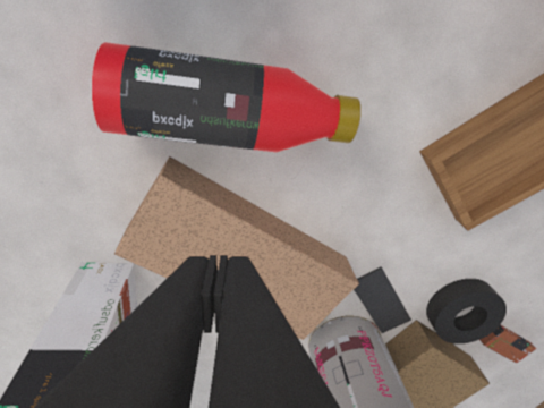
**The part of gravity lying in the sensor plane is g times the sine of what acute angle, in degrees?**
Approximately 29°.

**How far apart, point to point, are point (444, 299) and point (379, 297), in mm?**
Approximately 60 mm.

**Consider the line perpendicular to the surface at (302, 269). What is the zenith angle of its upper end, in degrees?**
Approximately 0°.

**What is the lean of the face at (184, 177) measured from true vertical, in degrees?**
Approximately 0°.

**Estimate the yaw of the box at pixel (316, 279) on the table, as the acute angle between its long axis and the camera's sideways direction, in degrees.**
Approximately 35°.

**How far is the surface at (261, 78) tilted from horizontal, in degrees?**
Approximately 53°.

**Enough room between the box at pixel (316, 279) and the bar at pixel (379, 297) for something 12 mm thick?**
Yes.

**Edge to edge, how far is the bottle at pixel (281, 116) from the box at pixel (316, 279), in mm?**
Approximately 23 mm.

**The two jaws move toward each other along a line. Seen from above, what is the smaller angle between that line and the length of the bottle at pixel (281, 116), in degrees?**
Approximately 8°.

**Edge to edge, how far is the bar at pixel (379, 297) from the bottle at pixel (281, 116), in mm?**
Approximately 141 mm.

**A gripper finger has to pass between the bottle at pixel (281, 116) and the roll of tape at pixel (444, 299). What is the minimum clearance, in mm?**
Approximately 197 mm.

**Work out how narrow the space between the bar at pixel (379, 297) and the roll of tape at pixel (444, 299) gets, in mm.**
Approximately 16 mm.

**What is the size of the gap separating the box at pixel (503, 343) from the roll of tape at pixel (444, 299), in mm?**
Approximately 22 mm.

